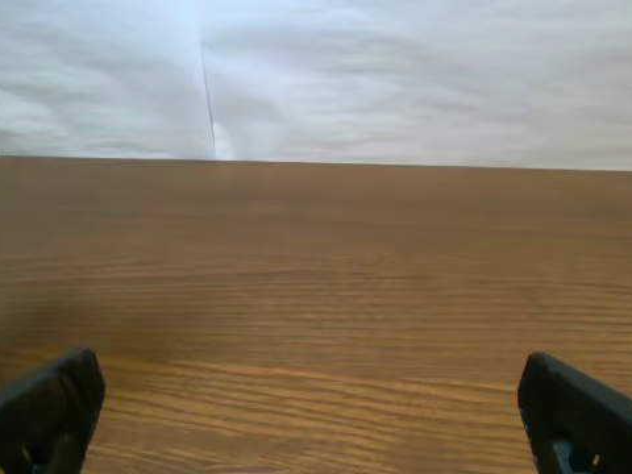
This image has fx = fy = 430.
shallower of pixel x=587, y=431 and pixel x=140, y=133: pixel x=587, y=431
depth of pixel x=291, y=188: 57.1 cm
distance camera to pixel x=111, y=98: 62.6 cm
